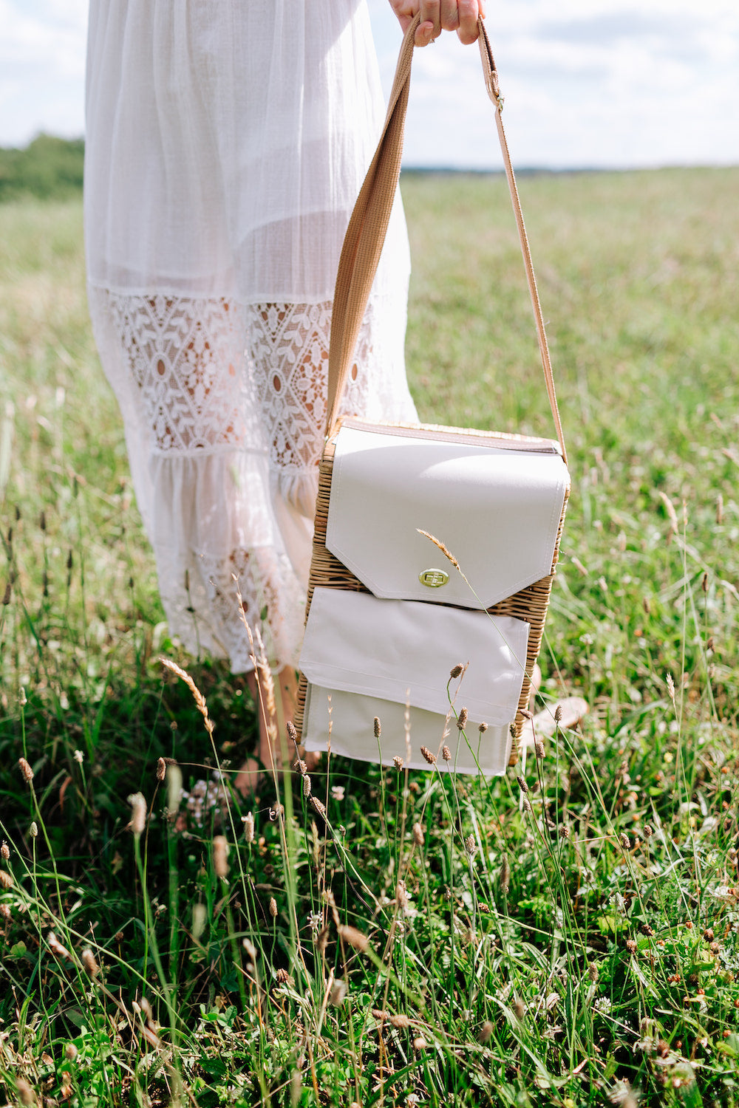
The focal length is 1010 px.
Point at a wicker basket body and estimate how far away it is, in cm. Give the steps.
Position in the image: (352, 583)
Endpoints: (321, 476), (541, 643)
Size in pixels = √((541 - 321)² + (643 - 476)²) = 276 px
Physical size ≈ 29.2 cm
Distance = focal length · physical size / size in pixels = 1010 · 29.2 / 276 = 106.9 cm
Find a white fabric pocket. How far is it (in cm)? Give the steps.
Position in the image: (411, 674)
Endpoints: (301, 660), (517, 696)
Size in pixels = √((517 - 301)² + (696 - 660)²) = 219 px
Physical size ≈ 23.1 cm
Distance = focal length · physical size / size in pixels = 1010 · 23.1 / 219 = 106.5 cm
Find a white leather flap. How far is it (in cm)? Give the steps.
Position in the image: (448, 507)
Endpoints: (330, 503), (559, 525)
Size in pixels = √((559 - 330)² + (525 - 503)²) = 230 px
Physical size ≈ 23.6 cm
Distance = focal length · physical size / size in pixels = 1010 · 23.6 / 230 = 103.6 cm
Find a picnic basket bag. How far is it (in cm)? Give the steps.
Position in the image: (422, 542)
Endpoints: (417, 15), (422, 764)
Size in pixels = √((422 - 417)² + (764 - 15)²) = 749 px
Physical size ≈ 78.3 cm
Distance = focal length · physical size / size in pixels = 1010 · 78.3 / 749 = 105.6 cm
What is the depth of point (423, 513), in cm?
103.5
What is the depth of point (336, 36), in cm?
108.9
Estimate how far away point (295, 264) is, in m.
1.12
